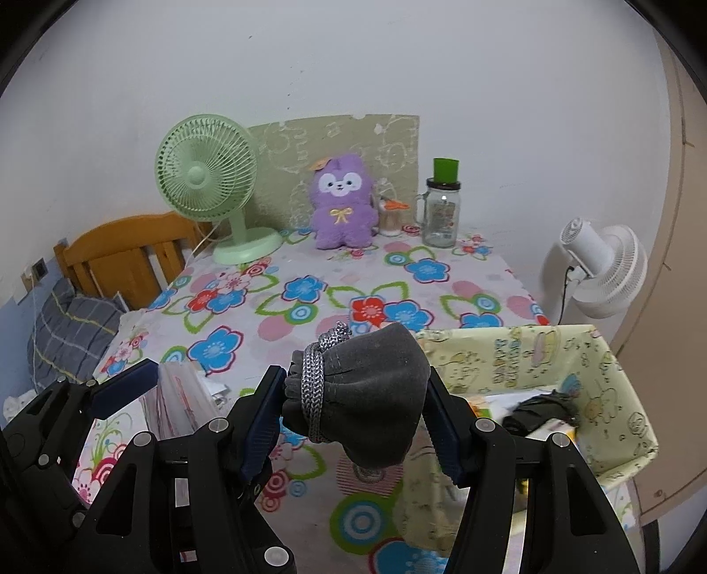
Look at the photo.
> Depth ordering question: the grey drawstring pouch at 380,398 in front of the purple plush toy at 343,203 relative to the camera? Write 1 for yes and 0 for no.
1
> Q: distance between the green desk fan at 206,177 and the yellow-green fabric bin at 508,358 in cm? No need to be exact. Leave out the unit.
51
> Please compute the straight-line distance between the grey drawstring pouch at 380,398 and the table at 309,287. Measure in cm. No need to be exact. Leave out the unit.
38
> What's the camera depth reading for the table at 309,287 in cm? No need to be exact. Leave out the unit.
45
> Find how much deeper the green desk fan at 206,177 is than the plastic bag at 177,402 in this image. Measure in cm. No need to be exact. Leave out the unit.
26
